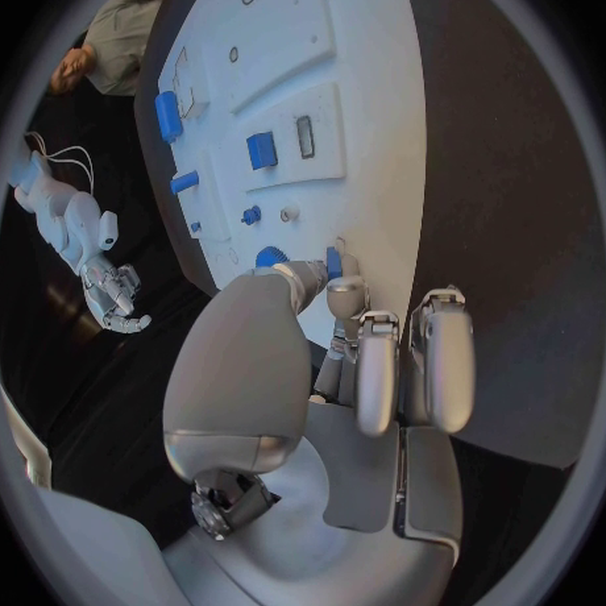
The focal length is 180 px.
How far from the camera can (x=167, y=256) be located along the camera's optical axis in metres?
0.826

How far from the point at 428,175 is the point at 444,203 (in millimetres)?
17

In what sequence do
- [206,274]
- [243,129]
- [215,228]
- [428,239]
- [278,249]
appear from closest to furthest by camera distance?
[428,239], [243,129], [278,249], [215,228], [206,274]

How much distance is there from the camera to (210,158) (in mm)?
181

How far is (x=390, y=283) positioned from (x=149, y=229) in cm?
103.9

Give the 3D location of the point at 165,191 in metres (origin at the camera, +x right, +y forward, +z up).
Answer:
(-0.352, 0.344, 0.226)

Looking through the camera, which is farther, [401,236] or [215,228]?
[215,228]

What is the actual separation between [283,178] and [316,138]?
0.137ft

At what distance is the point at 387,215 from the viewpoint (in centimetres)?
10.9

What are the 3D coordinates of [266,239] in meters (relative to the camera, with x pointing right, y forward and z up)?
(-0.042, 0.199, 0.059)

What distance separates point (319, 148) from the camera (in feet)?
0.347

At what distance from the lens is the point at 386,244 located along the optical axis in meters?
0.121

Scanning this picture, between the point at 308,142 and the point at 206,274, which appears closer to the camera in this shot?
the point at 308,142

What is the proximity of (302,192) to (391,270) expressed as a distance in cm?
8.9

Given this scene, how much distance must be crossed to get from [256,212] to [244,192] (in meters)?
0.024

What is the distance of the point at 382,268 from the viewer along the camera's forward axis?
13.3 centimetres

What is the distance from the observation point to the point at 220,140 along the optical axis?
15.7cm

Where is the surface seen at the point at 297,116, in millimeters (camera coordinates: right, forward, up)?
(-4, 100, 105)

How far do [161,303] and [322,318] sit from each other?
110.7 centimetres

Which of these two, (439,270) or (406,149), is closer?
(406,149)

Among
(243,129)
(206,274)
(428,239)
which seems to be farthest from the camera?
(206,274)

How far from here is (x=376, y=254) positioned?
13.1 centimetres

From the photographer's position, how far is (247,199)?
18.3cm
